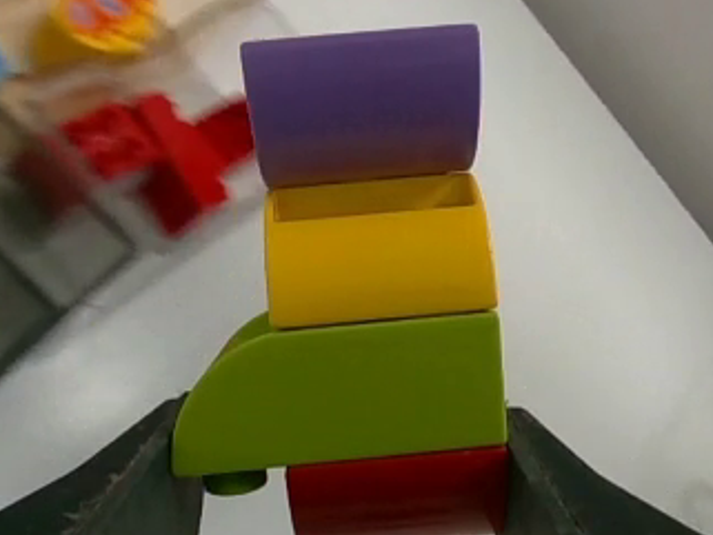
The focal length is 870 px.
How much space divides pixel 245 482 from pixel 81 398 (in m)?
0.260

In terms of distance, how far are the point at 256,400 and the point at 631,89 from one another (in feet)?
2.524

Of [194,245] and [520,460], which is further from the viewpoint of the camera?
[194,245]

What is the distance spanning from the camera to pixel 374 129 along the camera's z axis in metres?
0.122

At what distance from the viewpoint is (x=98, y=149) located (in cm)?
37.4

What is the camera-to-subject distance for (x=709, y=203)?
830 millimetres

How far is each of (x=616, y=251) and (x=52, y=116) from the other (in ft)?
1.496

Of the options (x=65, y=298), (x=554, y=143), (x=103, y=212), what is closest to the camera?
(x=103, y=212)

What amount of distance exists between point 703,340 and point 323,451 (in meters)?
0.640

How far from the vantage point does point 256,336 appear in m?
0.125

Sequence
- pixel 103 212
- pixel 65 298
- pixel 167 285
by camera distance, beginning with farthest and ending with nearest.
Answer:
pixel 167 285
pixel 65 298
pixel 103 212

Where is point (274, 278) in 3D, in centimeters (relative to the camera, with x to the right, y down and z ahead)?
(-1.1, 0.2, 12.2)

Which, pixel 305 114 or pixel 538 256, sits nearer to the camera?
pixel 305 114

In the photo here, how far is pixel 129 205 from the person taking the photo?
42.2 cm

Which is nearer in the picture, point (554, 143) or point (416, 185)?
point (416, 185)

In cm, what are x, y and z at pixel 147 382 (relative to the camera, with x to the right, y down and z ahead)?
(-9.2, 5.2, 38.6)

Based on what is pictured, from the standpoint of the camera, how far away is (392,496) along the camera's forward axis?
0.125 metres

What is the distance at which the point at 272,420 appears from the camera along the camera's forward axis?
0.121m

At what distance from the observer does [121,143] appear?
15.11 inches

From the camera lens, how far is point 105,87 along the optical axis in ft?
1.281

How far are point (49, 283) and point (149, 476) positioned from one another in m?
0.287

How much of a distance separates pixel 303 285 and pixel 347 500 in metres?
0.032

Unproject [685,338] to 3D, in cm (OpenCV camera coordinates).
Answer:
(26.1, 5.7, 67.9)
